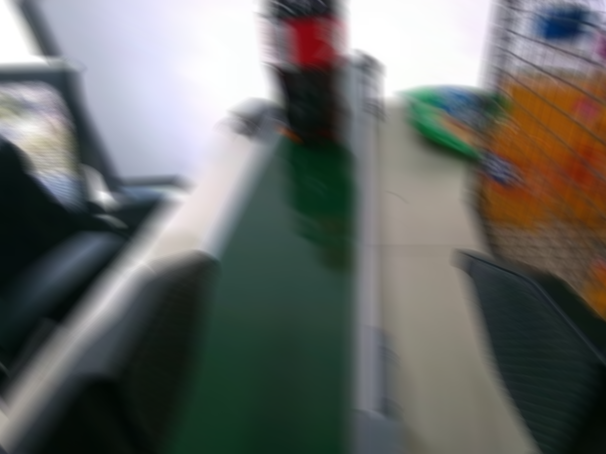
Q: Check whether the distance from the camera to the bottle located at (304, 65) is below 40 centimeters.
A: Yep
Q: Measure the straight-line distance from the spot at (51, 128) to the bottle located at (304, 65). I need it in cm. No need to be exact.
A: 62 centimeters
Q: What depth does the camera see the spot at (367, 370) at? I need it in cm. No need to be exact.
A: 14 centimeters
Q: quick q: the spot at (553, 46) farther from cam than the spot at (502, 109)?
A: Nope
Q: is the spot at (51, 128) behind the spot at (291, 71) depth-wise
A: Yep
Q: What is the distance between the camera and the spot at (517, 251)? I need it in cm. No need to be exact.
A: 29 centimeters
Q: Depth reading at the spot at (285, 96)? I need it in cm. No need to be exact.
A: 31 centimeters
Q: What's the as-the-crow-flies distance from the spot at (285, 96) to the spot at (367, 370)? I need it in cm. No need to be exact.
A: 24 centimeters
